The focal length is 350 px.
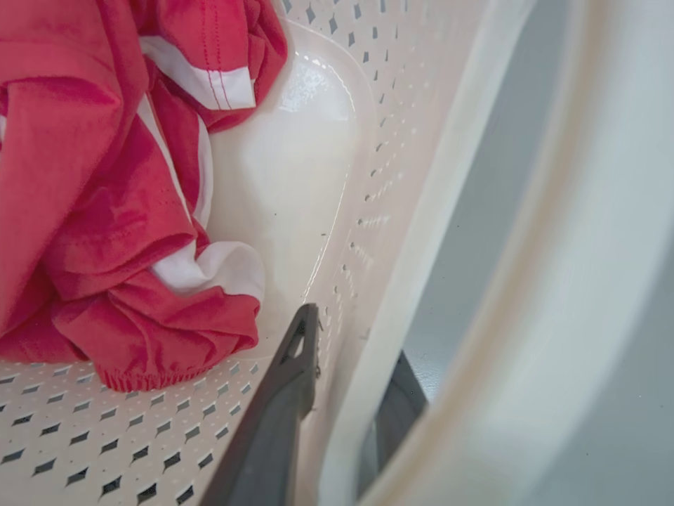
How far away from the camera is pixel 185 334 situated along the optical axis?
0.448 feet

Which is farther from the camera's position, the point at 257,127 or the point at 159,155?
the point at 257,127

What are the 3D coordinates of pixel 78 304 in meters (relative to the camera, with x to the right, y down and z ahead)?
(-0.099, 0.020, 0.128)

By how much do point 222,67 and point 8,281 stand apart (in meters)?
0.107

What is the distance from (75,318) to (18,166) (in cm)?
5.8

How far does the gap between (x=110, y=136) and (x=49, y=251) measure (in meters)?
0.047

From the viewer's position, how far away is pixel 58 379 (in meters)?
0.131

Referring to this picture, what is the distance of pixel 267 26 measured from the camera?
0.139 metres

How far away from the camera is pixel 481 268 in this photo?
173 millimetres

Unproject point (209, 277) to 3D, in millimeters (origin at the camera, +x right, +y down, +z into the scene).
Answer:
(-50, 10, 134)

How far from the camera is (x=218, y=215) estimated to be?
157 mm

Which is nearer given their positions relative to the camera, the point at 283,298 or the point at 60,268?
the point at 60,268

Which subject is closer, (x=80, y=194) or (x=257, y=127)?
(x=80, y=194)

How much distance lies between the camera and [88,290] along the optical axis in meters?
0.121

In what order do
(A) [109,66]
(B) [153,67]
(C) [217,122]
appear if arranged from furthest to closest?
(C) [217,122], (B) [153,67], (A) [109,66]

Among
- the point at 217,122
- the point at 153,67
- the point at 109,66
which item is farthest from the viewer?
the point at 217,122

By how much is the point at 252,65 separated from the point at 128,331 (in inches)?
4.57

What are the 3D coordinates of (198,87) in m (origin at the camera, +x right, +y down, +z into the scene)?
(-0.055, -0.066, 0.134)

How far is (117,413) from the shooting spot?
127 mm

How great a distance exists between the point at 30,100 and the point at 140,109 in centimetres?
3.1

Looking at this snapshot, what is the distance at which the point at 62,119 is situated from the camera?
0.335 feet

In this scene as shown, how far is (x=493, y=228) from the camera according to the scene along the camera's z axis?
0.566 feet

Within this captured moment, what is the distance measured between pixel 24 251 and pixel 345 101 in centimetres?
13.3
